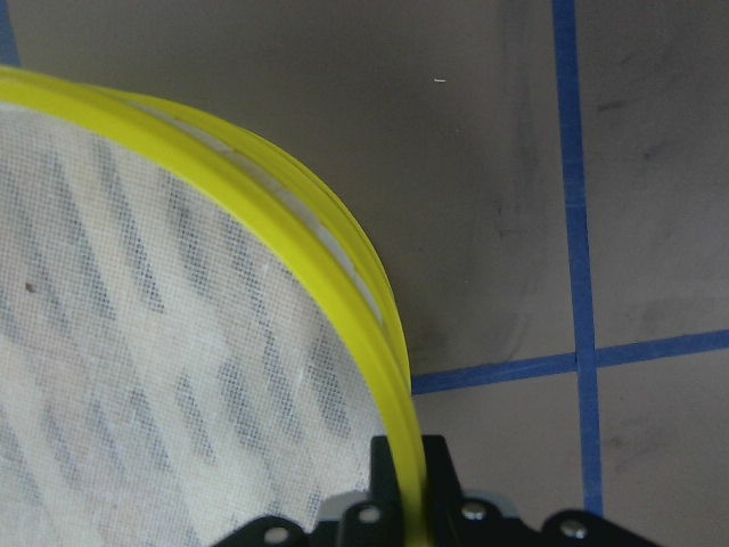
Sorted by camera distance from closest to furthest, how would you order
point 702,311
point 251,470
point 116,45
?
1. point 251,470
2. point 116,45
3. point 702,311

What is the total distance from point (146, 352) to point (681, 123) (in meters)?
0.251

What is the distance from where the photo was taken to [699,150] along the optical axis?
24.5 centimetres

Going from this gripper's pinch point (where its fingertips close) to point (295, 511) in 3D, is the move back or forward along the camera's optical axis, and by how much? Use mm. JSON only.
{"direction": "forward", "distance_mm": 28}

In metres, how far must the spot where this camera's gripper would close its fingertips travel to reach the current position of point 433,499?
0.036

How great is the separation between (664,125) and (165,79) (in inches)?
8.85

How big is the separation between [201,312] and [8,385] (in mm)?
72

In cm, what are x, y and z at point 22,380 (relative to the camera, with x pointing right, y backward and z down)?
(-12.6, -18.9, 4.0)

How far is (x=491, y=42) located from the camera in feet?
0.759

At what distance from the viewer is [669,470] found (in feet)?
0.894

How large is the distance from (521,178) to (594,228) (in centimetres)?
4.3

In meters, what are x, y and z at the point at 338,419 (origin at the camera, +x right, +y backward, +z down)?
(-0.011, -0.180, 0.051)

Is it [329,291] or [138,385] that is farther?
[138,385]

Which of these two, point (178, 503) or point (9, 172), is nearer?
point (9, 172)

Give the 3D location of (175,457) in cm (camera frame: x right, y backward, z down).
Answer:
(-7.2, -19.4, 6.9)

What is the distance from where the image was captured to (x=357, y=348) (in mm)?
128

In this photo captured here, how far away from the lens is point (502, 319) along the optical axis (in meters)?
0.254

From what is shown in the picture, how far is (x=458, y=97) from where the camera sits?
0.770 feet

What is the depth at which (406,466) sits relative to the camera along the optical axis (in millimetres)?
129

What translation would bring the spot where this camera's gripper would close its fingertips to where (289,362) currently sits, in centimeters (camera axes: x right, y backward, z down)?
(-4.0, -2.7, -2.7)

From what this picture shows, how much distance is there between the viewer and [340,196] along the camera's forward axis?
239mm

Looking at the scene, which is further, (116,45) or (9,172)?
(116,45)

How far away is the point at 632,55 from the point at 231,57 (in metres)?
0.178

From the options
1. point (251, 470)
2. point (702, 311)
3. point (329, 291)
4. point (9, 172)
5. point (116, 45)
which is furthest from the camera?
point (702, 311)

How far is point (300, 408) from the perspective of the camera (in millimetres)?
188

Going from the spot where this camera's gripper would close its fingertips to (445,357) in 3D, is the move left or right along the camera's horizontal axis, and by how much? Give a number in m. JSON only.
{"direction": "right", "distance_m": 0.025}

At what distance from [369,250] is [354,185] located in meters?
0.035
